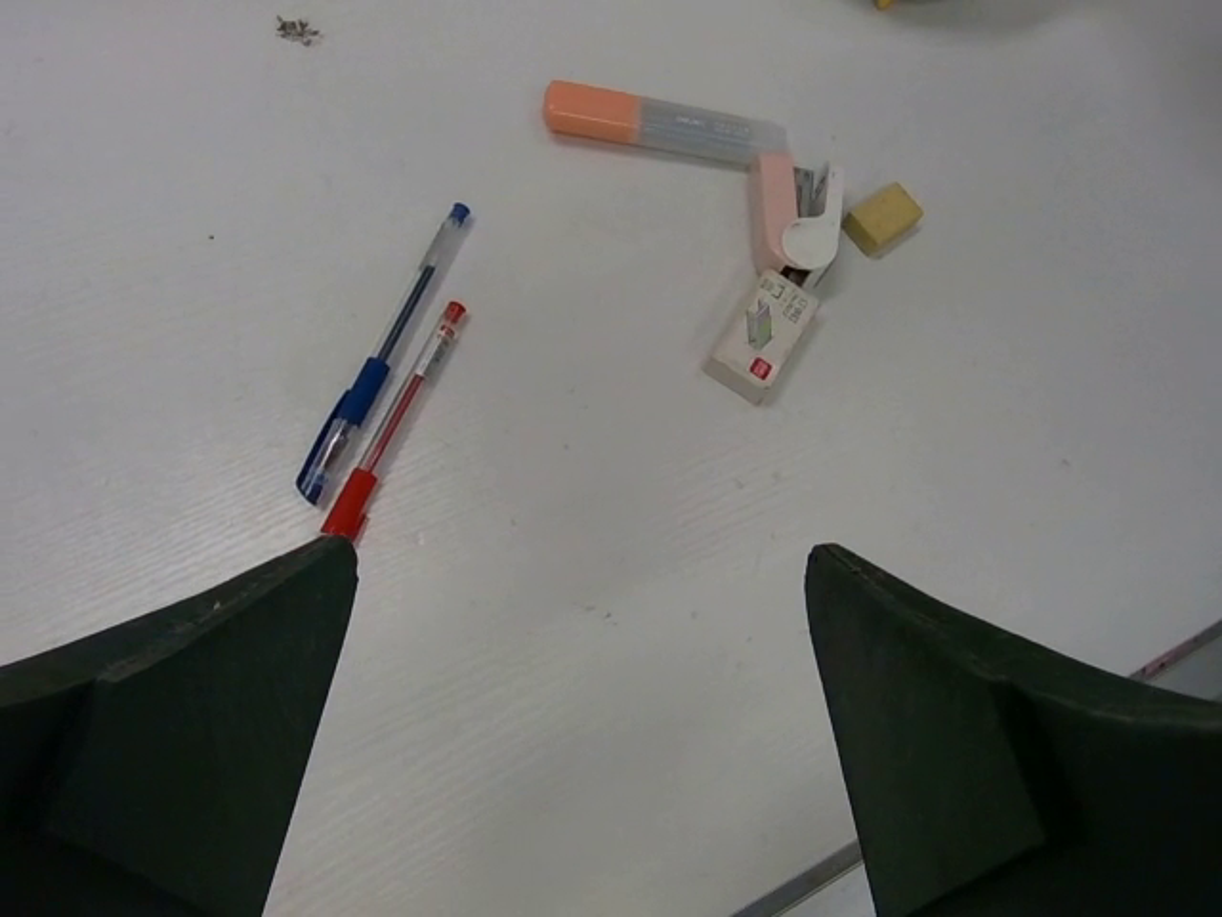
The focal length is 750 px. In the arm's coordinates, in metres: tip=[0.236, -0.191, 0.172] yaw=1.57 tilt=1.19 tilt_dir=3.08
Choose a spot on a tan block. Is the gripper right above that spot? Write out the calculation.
Tan block: pixel (875, 224)
Spot straight below the gripper: (535, 630)
Gap right in the picture ~ 0.154 m
Gap up in the picture ~ 0.189 m
Picture right, in the arm's axes = (cos(yaw), sin(yaw)) = (cos(1.57), sin(1.57)) = (0.001, 1.000)
Picture up, in the arm's axes = (-sin(yaw), cos(yaw)) = (-1.000, 0.001)
Move = gap right * picture right + gap up * picture up = 0.154 * (0.001, 1.000) + 0.189 * (-1.000, 0.001) = (-0.189, 0.154) m
Target = tip + move = (0.236, -0.191) + (-0.189, 0.154) = (0.047, -0.037) m
Distance to move = sqrt((-0.189)**2 + 0.154**2) = 0.244 m
Lined up (within 0.02 m)? 0.244 >= 0.02, so no
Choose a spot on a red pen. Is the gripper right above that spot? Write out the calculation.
Red pen: pixel (346, 520)
Spot straight below the gripper: (535, 630)
Gap right in the picture ~ -0.076 m
Gap up in the picture ~ 0.040 m
Picture right, in the arm's axes = (cos(yaw), sin(yaw)) = (cos(1.57), sin(1.57)) = (0.001, 1.000)
Picture up, in the arm's axes = (-sin(yaw), cos(yaw)) = (-1.000, 0.001)
Move = gap right * picture right + gap up * picture up = -0.076 * (0.001, 1.000) + 0.040 * (-1.000, 0.001) = (-0.040, -0.076) m
Target = tip + move = (0.236, -0.191) + (-0.040, -0.076) = (0.196, -0.267) m
Distance to move = sqrt((-0.040)**2 + (-0.076)**2) = 0.086 m
Lined up (within 0.02 m)? 0.086 >= 0.02, so no
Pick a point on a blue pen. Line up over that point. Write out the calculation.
Blue pen: pixel (354, 405)
Spot straight below the gripper: (535, 630)
Gap right in the picture ~ -0.077 m
Gap up in the picture ~ 0.087 m
Picture right, in the arm's axes = (cos(yaw), sin(yaw)) = (cos(1.57), sin(1.57)) = (0.001, 1.000)
Picture up, in the arm's axes = (-sin(yaw), cos(yaw)) = (-1.000, 0.001)
Move = gap right * picture right + gap up * picture up = -0.077 * (0.001, 1.000) + 0.087 * (-1.000, 0.001) = (-0.087, -0.077) m
Target = tip + move = (0.236, -0.191) + (-0.087, -0.077) = (0.149, -0.268) m
Distance to move = sqrt((-0.087)**2 + (-0.077)**2) = 0.116 m
Lined up before moving (within 0.02 m)? 0.116 >= 0.02, so no
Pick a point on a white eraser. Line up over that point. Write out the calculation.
White eraser: pixel (770, 323)
Spot straight below the gripper: (535, 630)
Gap right in the picture ~ 0.098 m
Gap up in the picture ~ 0.131 m
Picture right, in the arm's axes = (cos(yaw), sin(yaw)) = (cos(1.57), sin(1.57)) = (0.001, 1.000)
Picture up, in the arm's axes = (-sin(yaw), cos(yaw)) = (-1.000, 0.001)
Move = gap right * picture right + gap up * picture up = 0.098 * (0.001, 1.000) + 0.131 * (-1.000, 0.001) = (-0.131, 0.098) m
Target = tip + move = (0.236, -0.191) + (-0.131, 0.098) = (0.105, -0.093) m
Distance to move = sqrt((-0.131)**2 + 0.098**2) = 0.164 m
Lined up before moving (within 0.02 m)? 0.164 >= 0.02, so no
